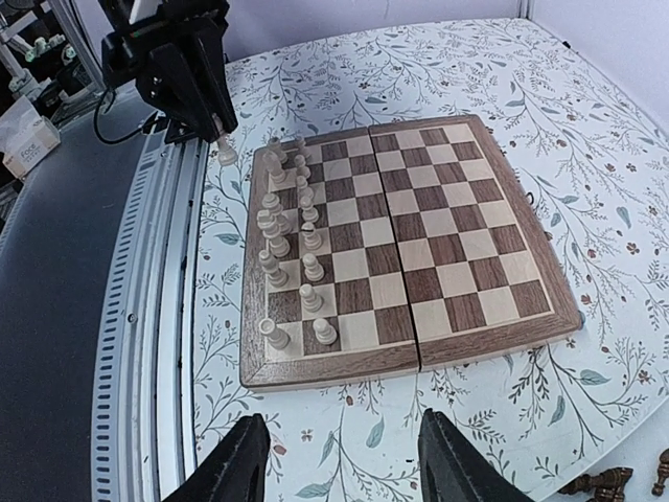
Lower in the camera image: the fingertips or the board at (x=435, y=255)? the fingertips
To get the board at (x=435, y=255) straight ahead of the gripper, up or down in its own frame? down
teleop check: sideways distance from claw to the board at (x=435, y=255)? right 8.6 centimetres
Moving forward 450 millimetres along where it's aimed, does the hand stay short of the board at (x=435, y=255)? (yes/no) no
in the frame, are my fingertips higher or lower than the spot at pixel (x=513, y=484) higher
